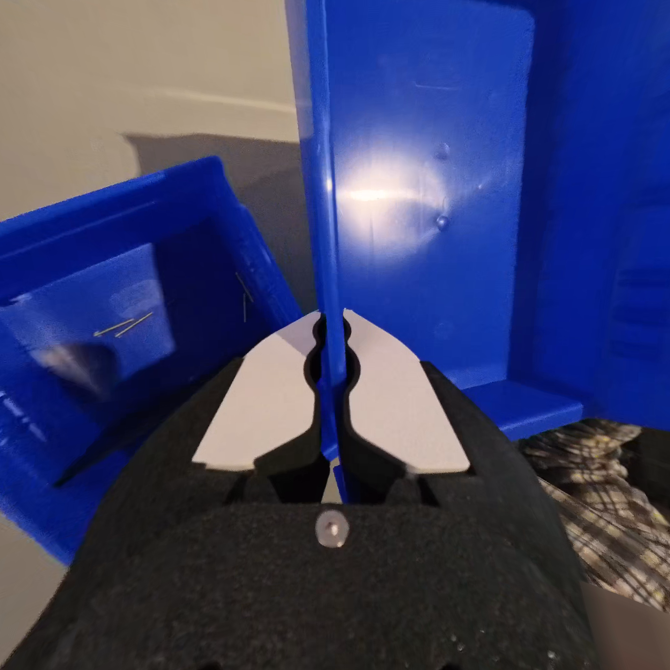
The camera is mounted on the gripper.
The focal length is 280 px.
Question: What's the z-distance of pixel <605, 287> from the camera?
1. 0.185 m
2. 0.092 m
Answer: 1

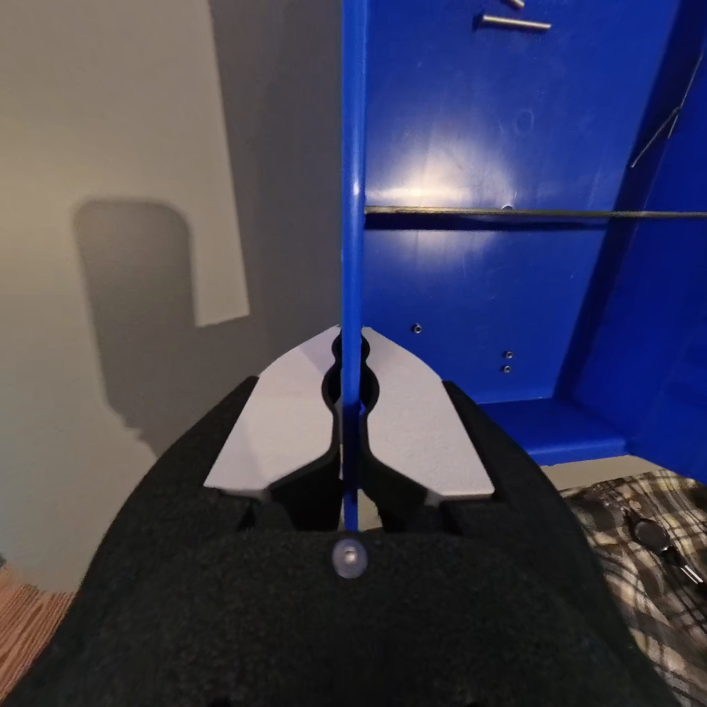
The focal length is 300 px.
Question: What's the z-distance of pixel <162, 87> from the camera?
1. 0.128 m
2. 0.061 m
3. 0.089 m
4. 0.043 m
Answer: 1

